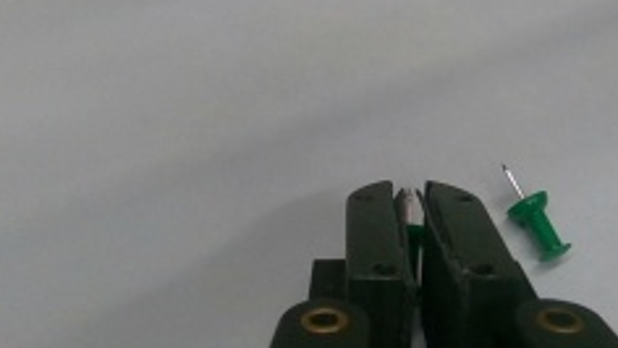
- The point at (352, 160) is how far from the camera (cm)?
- 12.5 centimeters.
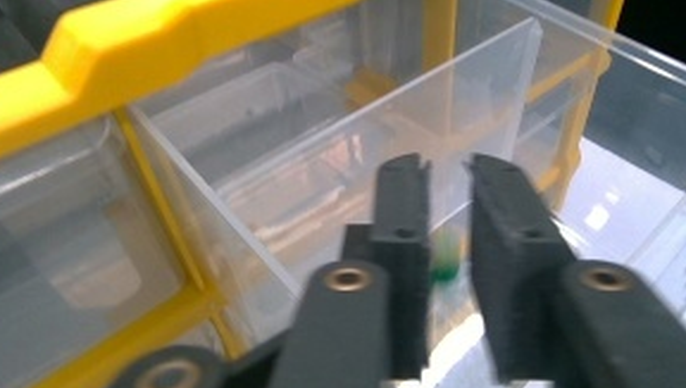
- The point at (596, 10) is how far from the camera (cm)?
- 26.1 centimeters.
